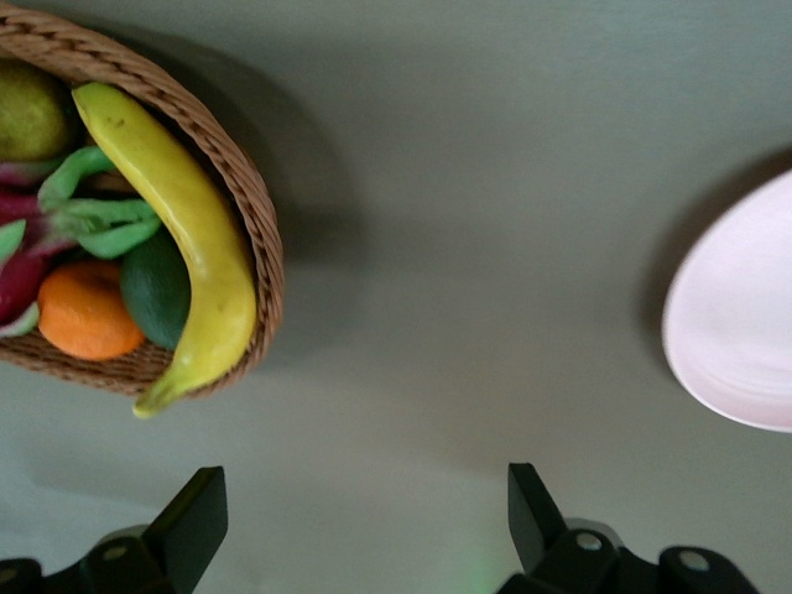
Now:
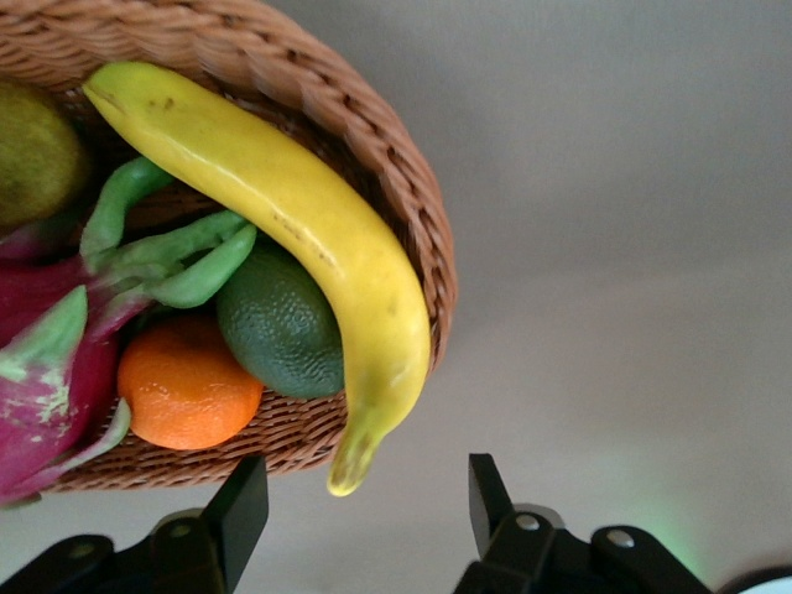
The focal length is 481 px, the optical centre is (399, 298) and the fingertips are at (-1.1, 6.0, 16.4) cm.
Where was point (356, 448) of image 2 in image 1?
[162, 388]
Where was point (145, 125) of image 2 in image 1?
[100, 132]
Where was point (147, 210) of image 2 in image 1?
[105, 177]
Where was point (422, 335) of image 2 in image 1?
[240, 332]
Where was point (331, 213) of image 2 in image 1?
[204, 229]
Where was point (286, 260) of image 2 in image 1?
[175, 248]
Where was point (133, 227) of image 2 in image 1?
[93, 185]
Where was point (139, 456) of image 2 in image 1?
[45, 348]
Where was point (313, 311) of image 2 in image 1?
[181, 289]
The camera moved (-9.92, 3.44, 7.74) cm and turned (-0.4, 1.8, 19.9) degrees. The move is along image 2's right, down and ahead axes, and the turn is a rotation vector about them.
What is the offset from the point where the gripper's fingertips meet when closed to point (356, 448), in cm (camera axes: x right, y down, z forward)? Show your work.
Match in image 1: (162, 388)
Lens distortion: small
Without the rotation = (162, 388) rotated by (0.4, -1.8, -19.9) degrees = (189, 465)
Disparity in x = 189 − 356 = -167 px
Pixels from centre = 189 − 399 = -210 px
Depth = (focal length × move right − pixels from centre × move ahead) / disparity = (481 × (-9.92) − (-210) × 7.74) / (-167) = (-4771.52 − (-1625.4)) / (-167) = -3146.12 / (-167) = 18.8 cm
Right of the camera = (x − centre x) × depth / focal length = (356 − 399) × 18.8 / 481 = -1.7 cm
Down from the camera = (y − centre y) × depth / focal length = (448 − 298) × 18.8 / 481 = 5.9 cm
From the fingertips = (right, down, depth) − fingertips = (-1.7, 5.9, 18.8) − (-1.1, 6.0, 16.4) = (-0.6, -0.1, 2.4) cm
Would the fingertips close on that exact spot? no
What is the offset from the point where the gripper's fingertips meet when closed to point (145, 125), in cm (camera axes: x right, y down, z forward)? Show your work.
Match in image 1: (100, 132)
Lens distortion: small
Without the rotation = (100, 132) rotated by (0.4, -1.8, -19.9) degrees = (38, 242)
Disparity in y = 242 − 125 = 117 px
Pixels from centre = 242 − 298 = -56 px
Depth = (focal length × move down − pixels from centre × move ahead) / disparity = (481 × 3.44 − (-56) × 7.74) / 117 = (1654.64 − (-433.44)) / 117 = 2088.08 / 117 = 17.8 cm
Right of the camera = (x − centre x) × depth / focal length = (145 − 399) × 17.8 / 481 = -9.4 cm
Down from the camera = (y − centre y) × depth / focal length = (125 − 298) × 17.8 / 481 = -6.4 cm
From the fingertips = (right, down, depth) − fingertips = (-9.4, -6.4, 17.8) − (-1.1, 6.0, 16.4) = (-8.3, -12.4, 1.4) cm
Would the fingertips close on that exact spot? no
